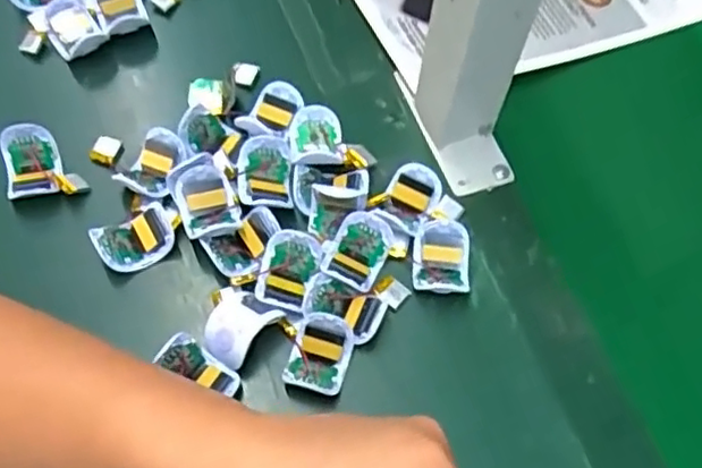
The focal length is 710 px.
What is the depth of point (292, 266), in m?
0.371
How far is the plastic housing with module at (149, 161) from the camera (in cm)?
40.7
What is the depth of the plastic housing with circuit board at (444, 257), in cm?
39.1
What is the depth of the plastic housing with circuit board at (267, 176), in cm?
40.4
